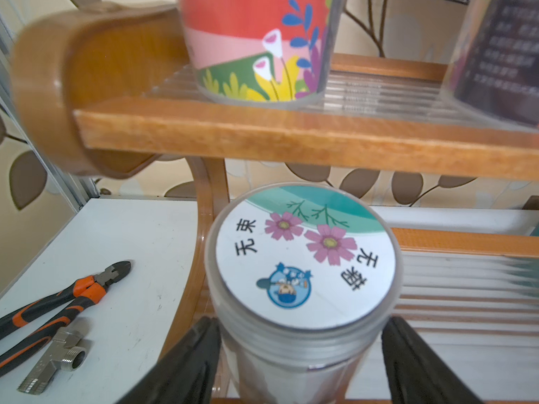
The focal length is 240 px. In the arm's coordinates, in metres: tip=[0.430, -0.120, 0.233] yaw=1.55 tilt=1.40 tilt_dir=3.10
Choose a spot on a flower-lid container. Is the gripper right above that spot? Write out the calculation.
Flower-lid container: at (303, 258)
Where the gripper would land: (302, 328)
Error right in the image: about -0.002 m
Error up in the image: about 0.008 m
Image right, in the arm's axes = (cos(yaw), sin(yaw)) = (cos(1.55), sin(1.55)) = (0.021, 1.000)
Image up, in the arm's axes = (-sin(yaw), cos(yaw)) = (-1.000, 0.021)
Move = error right * image right + error up * image up = -0.002 * (0.021, 1.000) + 0.008 * (-1.000, 0.021) = (-0.008, -0.002) m
Target = tip + move = (0.430, -0.120) + (-0.008, -0.002) = (0.422, -0.122) m
Distance to move = sqrt((-0.008)^2 + (-0.002)^2) = 0.008 m
Lined up (within 0.02 m)? 0.008 < 0.02, so yes
